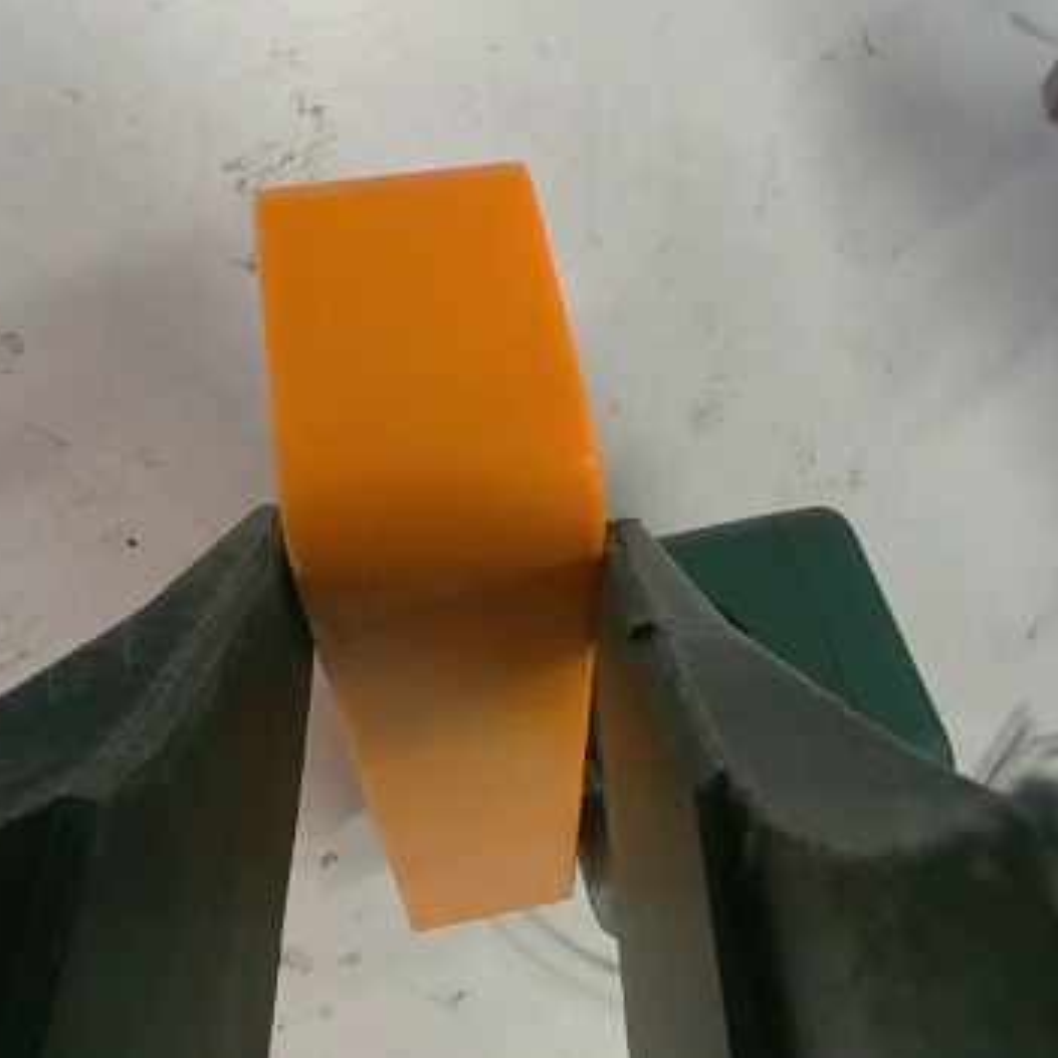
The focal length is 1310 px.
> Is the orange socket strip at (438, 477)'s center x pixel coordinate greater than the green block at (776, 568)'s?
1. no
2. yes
1
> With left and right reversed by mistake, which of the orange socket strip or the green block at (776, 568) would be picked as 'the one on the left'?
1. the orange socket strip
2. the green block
2
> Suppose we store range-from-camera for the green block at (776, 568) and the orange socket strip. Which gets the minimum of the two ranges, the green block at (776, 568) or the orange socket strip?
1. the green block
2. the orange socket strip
2
